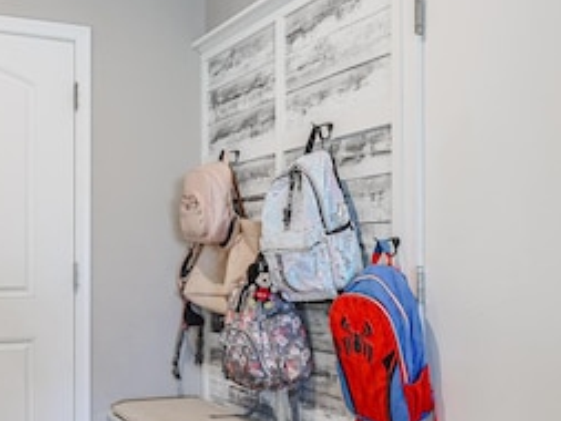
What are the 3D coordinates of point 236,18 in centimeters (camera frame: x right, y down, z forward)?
(-19, -74, 265)

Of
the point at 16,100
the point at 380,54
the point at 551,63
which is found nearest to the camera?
the point at 551,63

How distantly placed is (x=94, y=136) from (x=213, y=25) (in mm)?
739

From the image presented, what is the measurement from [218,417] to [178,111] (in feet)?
4.35

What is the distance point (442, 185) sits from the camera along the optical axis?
75.3 inches

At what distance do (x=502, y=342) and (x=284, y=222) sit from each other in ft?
2.35

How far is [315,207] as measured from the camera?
6.85 ft

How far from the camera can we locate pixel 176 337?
2.83m

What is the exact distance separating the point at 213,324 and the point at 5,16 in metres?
1.52

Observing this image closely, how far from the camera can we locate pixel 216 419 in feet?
7.79

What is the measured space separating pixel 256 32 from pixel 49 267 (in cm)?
122

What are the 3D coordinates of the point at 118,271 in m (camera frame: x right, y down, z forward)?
(-0.68, 0.26, 2.70)

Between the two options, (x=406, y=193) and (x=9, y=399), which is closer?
(x=406, y=193)

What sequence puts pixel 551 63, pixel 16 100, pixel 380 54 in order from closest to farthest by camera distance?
1. pixel 551 63
2. pixel 380 54
3. pixel 16 100

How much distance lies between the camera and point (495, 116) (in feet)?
5.91

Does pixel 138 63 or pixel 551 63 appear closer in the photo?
pixel 551 63

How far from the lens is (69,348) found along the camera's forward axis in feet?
8.41

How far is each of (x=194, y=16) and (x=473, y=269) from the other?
1.78m

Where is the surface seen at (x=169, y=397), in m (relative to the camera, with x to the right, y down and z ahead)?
(-0.48, 0.81, 2.78)

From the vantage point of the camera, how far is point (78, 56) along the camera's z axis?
2.67 m

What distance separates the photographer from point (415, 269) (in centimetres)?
195

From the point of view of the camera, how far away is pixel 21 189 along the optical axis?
8.15ft

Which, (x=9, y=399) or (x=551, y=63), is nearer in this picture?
(x=551, y=63)
